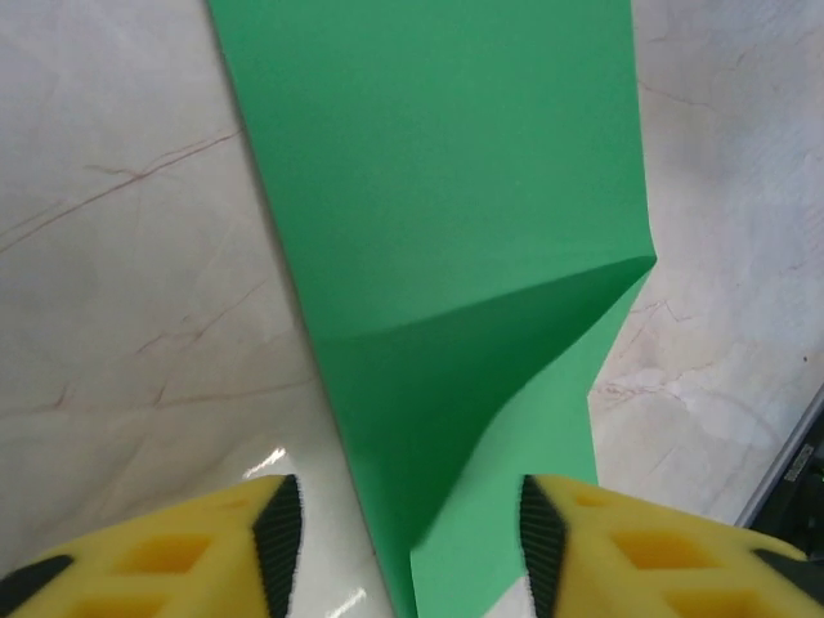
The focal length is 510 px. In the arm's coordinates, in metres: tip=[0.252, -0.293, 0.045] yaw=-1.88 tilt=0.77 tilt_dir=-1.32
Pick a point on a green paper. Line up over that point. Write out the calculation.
Green paper: at (447, 144)
Going straight down, the gripper lands at: (330, 460)
Offset right in the image ≈ 0.032 m
Offset up in the image ≈ 0.074 m
Image right, in the arm's axes = (cos(yaw), sin(yaw)) = (cos(-1.88), sin(-1.88)) = (-0.304, -0.953)
Image up, in the arm's axes = (-sin(yaw), cos(yaw)) = (0.953, -0.304)
Move = offset right · image right + offset up · image up = 0.032 · (-0.304, -0.953) + 0.074 · (0.953, -0.304) = (0.061, -0.053) m
New position = tip + move = (0.252, -0.293) + (0.061, -0.053) = (0.313, -0.346) m
Length of the move = √(0.061² + (-0.053)²) = 0.081 m
Lined up before moving (within 0.02 m)? 0.081 ≥ 0.02, so no
